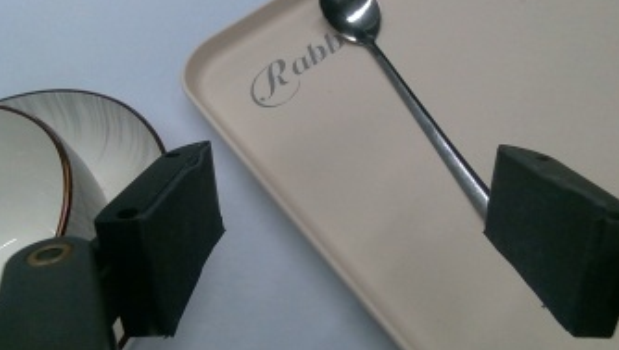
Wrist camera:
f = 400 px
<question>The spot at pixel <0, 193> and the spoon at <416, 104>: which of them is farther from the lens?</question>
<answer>spoon at <416, 104></answer>
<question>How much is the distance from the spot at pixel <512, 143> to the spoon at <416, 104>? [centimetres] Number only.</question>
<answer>5.2</answer>
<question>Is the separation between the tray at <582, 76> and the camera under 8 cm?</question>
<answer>No</answer>
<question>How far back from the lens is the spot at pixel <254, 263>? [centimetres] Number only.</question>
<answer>18.2</answer>
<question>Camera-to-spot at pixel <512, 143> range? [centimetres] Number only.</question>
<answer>19.0</answer>
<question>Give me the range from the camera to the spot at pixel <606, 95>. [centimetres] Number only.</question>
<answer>19.6</answer>
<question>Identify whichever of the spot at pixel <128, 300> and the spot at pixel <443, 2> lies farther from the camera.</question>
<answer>spot at pixel <443, 2></answer>
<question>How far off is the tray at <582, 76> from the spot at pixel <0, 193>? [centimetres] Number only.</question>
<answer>28.1</answer>
